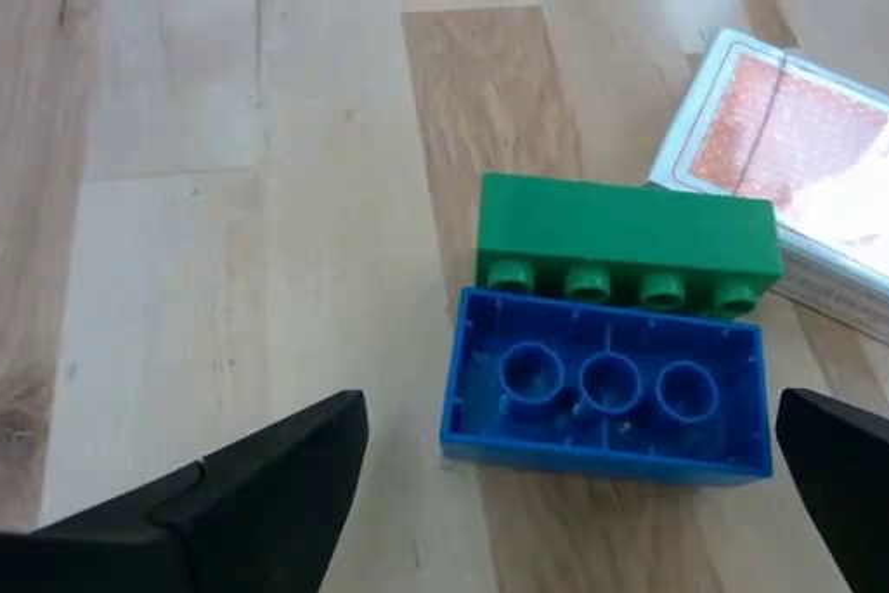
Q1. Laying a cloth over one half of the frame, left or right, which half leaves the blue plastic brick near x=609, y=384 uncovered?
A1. Left

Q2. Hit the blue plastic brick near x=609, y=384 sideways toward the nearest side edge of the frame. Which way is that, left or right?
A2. Right

